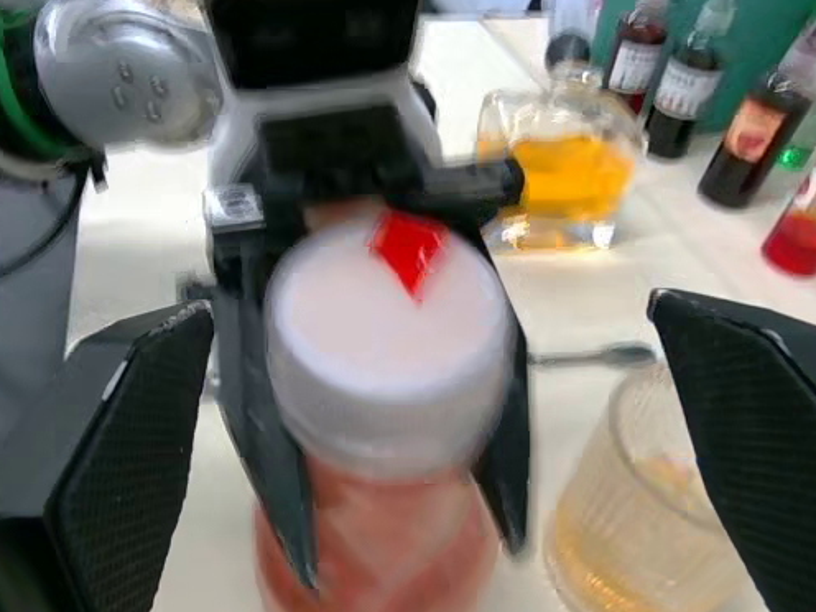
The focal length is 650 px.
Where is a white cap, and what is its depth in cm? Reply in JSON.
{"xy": [392, 380], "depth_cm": 9.2}
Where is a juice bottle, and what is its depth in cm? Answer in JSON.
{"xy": [389, 315], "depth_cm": 10.0}
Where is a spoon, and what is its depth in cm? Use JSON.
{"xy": [625, 354], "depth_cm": 35.8}
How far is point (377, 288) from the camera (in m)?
0.104
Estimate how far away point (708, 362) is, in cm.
8.8
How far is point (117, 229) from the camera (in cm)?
39.5
